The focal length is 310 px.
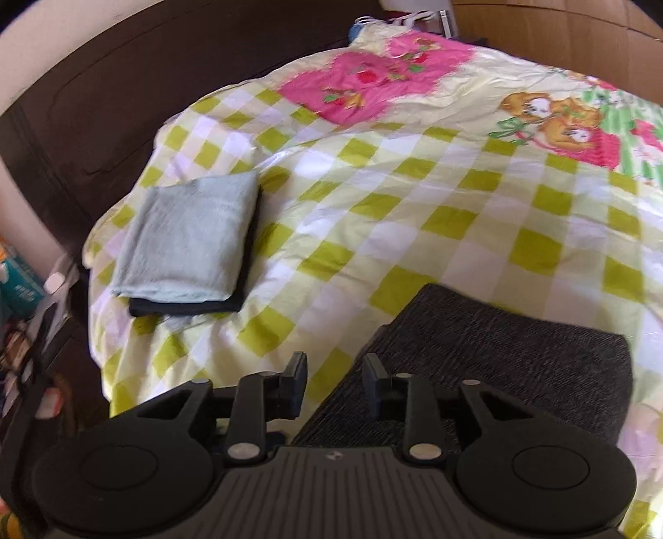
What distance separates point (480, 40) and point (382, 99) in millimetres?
1268

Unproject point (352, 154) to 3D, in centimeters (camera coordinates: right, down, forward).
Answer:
(3.2, -23.1, 50.4)

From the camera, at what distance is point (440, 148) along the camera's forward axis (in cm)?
46.1

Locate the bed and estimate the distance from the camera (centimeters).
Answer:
(414, 199), 39.6 centimeters

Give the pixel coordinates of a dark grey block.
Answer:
(497, 365)

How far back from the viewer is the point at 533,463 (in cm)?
4.7

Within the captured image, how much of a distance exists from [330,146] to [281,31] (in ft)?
2.336

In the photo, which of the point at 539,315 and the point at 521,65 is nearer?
the point at 539,315

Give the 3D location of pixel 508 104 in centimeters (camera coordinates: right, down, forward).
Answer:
(39.3, -41.2, 52.5)

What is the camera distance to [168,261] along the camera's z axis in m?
0.386

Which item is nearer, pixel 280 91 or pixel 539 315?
pixel 539 315

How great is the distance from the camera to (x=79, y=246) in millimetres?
655

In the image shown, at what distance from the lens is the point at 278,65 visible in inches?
32.72

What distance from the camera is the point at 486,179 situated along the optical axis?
0.383m

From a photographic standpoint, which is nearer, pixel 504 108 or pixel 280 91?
pixel 504 108

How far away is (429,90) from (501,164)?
412mm

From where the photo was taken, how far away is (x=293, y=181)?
20.16 inches

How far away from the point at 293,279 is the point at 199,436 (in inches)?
12.32

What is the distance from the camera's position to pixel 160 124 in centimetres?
69.5

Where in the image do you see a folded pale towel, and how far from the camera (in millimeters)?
[187, 241], 404 millimeters
